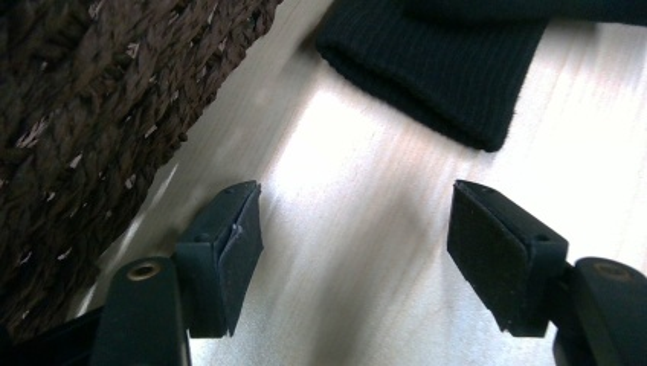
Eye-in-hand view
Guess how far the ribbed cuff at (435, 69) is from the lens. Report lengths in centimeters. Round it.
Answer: 12
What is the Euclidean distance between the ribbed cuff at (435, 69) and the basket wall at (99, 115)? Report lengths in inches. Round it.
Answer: 4
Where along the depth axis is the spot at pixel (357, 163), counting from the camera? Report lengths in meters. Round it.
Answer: 0.12
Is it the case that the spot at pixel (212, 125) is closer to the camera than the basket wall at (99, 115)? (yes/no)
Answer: no
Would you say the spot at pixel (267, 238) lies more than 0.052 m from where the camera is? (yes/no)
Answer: yes
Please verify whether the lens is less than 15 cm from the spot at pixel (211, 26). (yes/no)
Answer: yes
